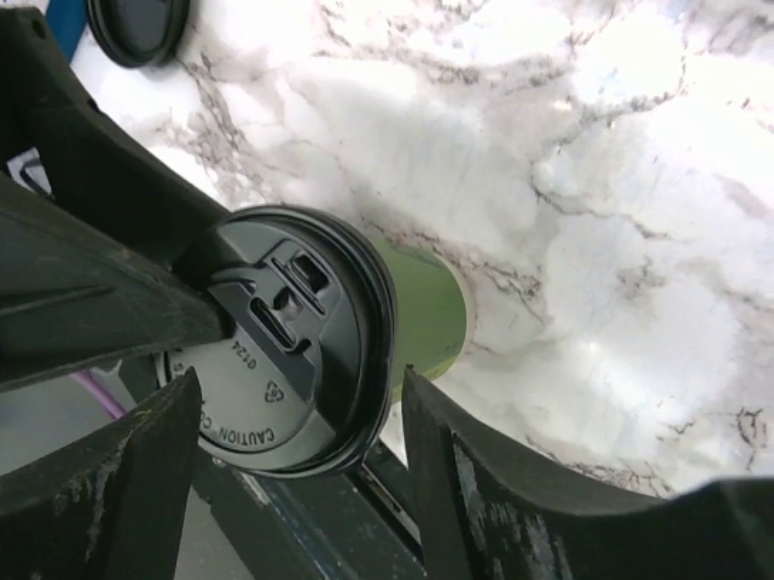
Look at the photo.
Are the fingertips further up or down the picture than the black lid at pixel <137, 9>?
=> down
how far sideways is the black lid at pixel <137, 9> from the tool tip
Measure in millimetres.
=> 119 millimeters left
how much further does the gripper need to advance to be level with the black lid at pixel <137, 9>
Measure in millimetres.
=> 327 millimeters
